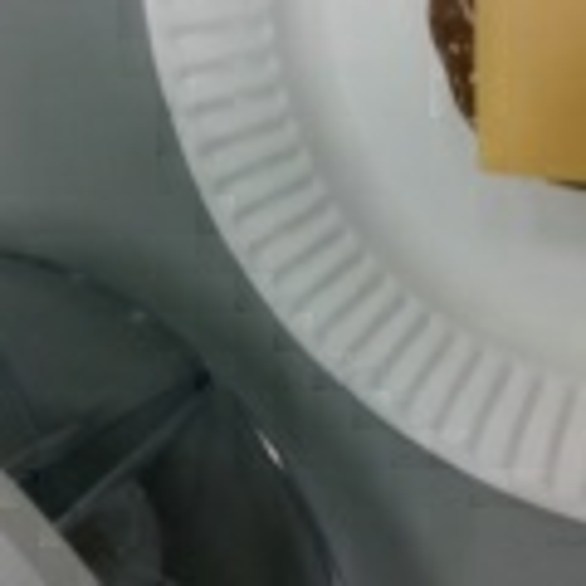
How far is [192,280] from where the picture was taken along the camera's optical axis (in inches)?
9.05

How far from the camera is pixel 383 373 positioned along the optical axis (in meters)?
0.184

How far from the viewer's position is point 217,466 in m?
0.257

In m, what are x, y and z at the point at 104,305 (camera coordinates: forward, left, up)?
(0.244, 0.070, 0.004)

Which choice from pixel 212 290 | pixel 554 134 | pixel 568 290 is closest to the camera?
pixel 554 134

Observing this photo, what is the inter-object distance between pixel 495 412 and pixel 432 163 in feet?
0.198

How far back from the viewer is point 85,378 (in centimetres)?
24.1

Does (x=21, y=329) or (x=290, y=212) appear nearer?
(x=290, y=212)

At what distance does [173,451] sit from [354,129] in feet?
0.465

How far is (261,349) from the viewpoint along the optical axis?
22.6cm

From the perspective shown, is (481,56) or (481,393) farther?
(481,393)

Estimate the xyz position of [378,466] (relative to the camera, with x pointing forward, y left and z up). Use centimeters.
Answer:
(21.9, -1.8, -4.5)

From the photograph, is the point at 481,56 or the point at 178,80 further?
the point at 178,80

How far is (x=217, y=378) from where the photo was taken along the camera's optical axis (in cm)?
24.1

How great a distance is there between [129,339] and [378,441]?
0.283 ft

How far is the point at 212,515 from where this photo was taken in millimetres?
266

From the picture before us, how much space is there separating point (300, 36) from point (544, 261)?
77mm

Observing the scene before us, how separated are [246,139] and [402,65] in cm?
4.1

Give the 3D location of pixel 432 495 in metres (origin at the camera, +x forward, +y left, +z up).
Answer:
(0.212, -0.033, -0.051)

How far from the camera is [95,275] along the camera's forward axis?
25.2 cm

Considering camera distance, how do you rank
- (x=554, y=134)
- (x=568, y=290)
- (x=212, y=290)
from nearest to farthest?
(x=554, y=134) < (x=568, y=290) < (x=212, y=290)

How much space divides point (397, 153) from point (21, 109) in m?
0.133

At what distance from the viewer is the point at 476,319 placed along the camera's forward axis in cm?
17.7
